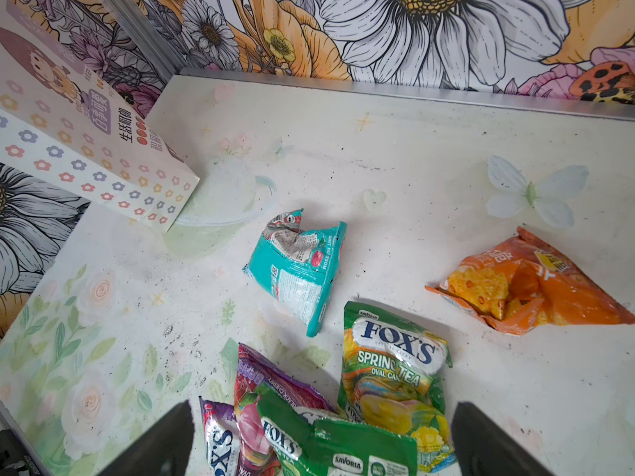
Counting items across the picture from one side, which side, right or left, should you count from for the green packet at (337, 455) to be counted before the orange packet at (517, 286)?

left

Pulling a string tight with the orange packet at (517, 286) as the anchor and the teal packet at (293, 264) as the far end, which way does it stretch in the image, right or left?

left

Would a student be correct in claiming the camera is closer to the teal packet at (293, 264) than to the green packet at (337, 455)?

no

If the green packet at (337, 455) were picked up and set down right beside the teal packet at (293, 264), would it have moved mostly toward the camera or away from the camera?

away from the camera

